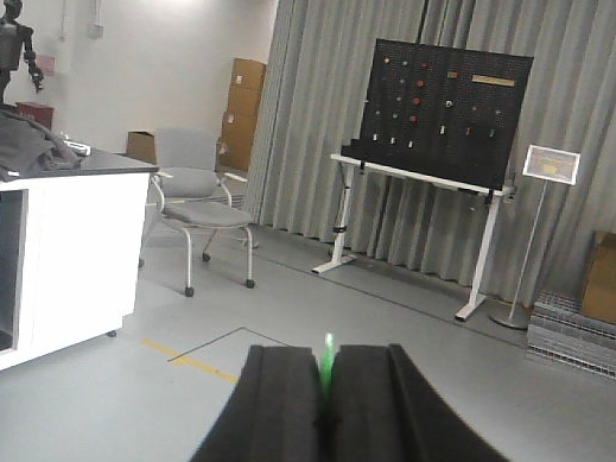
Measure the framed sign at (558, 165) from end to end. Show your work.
Actual size ≈ 29.1 cm
Edge pixels: (526, 160), (577, 169)
Size in pixels = √((577 − 526)² + (169 − 160)²) = 52 px
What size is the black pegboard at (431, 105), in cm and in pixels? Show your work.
Actual size ≈ 92.3 cm
Edge pixels: (368, 91), (515, 124)
Size in pixels = √((515 − 368)² + (124 − 91)²) = 151 px
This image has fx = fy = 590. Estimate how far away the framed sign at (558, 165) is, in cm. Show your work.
Depth = focal length × actual size / size in pixels = 590 × 29.1 / 52 = 330.2 cm
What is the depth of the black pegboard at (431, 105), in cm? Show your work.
Depth = focal length × actual size / size in pixels = 590 × 92.3 / 151 = 360.6 cm
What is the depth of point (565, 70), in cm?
380.0
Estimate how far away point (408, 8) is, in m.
4.220
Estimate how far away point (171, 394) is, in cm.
214.3
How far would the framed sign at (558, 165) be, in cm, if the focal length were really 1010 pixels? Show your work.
Depth = focal length × actual size / size in pixels = 1010 × 29.1 / 52 = 565.2 cm
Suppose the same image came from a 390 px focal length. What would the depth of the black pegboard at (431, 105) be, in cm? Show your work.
Depth = focal length × actual size / size in pixels = 390 × 92.3 / 151 = 238.4 cm
